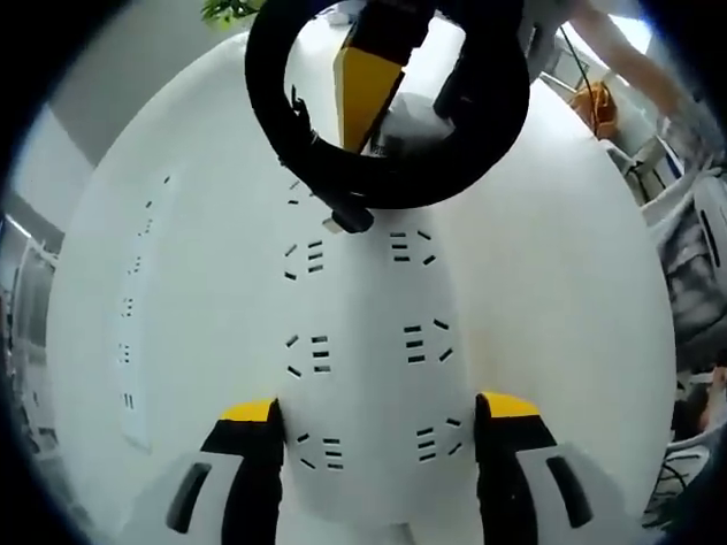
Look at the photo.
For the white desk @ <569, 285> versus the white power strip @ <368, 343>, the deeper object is the white desk.
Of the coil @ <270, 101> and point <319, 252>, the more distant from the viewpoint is point <319, 252>.
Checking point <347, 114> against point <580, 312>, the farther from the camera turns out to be point <580, 312>.
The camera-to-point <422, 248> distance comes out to 4.6 inches.
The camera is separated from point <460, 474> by 3.0 inches.
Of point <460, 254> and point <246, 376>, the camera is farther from point <460, 254>.
